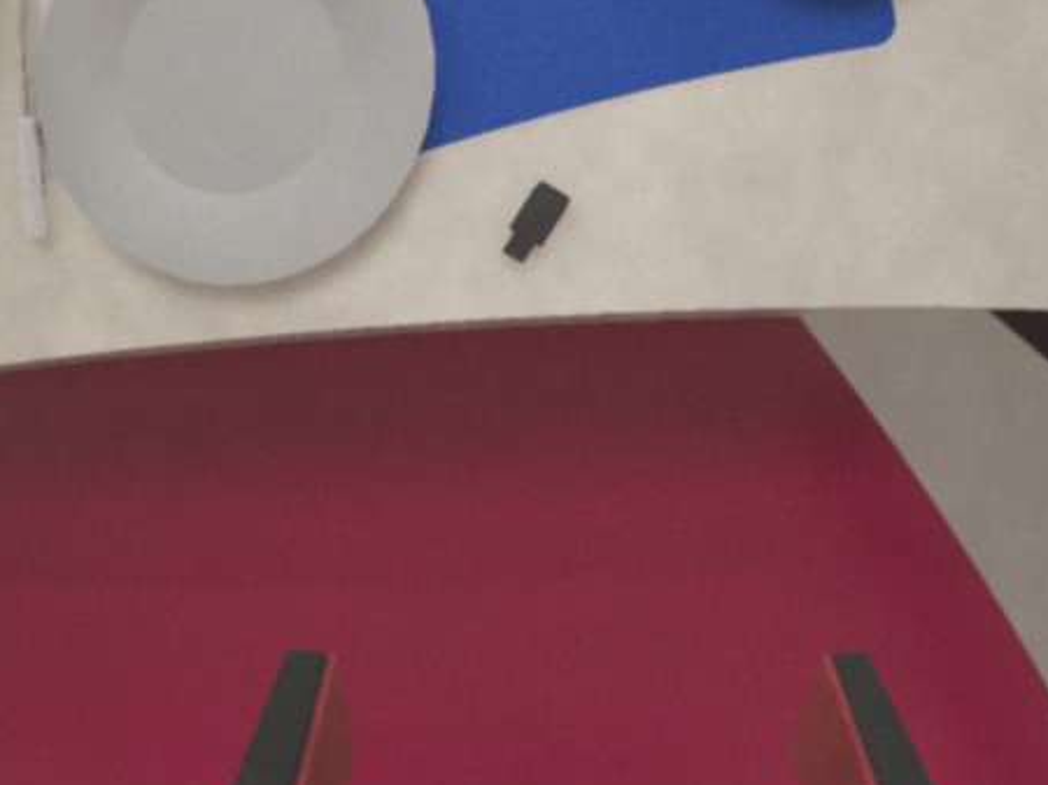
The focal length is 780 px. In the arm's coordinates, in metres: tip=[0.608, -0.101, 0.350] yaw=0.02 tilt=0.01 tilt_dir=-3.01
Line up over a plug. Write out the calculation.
Plug: at (536, 220)
Where the gripper would land: (550, 220)
Gap right in the picture ≈ -0.007 m
Gap up in the picture ≈ 0.000 m
Picture right, in the arm's axes = (cos(yaw), sin(yaw)) = (cos(0.02), sin(0.02)) = (1.000, 0.020)
Picture up, in the arm's axes = (-sin(yaw), cos(yaw)) = (-0.020, 1.000)
Move = gap right * picture right + gap up * picture up = -0.007 * (1.000, 0.020) + 0.000 * (-0.020, 1.000) = (-0.007, 0.000) m
New position = tip + move = (0.608, -0.101) + (-0.007, 0.000) = (0.601, -0.101) m
Length of the move = sqrt((-0.007)^2 + 0.000^2) = 0.007 m
Lined up before the move (within 0.02 m)? 0.007 < 0.02, so yes
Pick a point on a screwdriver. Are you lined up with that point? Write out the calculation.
Screwdriver: at (29, 147)
Where the gripper would land: (550, 220)
Gap right in the picture ≈ -0.270 m
Gap up in the picture ≈ 0.052 m
Picture right, in the arm's axes = (cos(yaw), sin(yaw)) = (cos(0.02), sin(0.02)) = (1.000, 0.020)
Picture up, in the arm's axes = (-sin(yaw), cos(yaw)) = (-0.020, 1.000)
Move = gap right * picture right + gap up * picture up = -0.270 * (1.000, 0.020) + 0.052 * (-0.020, 1.000) = (-0.271, 0.047) m
New position = tip + move = (0.608, -0.101) + (-0.271, 0.047) = (0.337, -0.054) m
Length of the move = sqrt((-0.271)^2 + 0.047^2) = 0.275 m
Lined up (within 0.02 m)? 0.275 >= 0.02, so no
